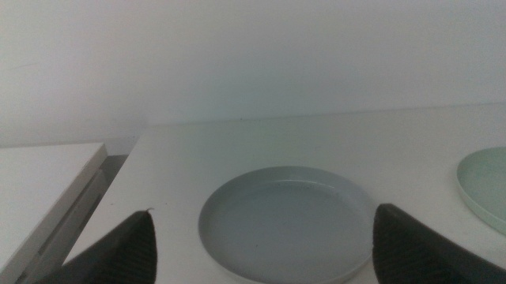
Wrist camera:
Lateral offset direction of the grey bowl at column 286, row 222 relative to the TCP: left or right?
A. left B. right
Answer: B
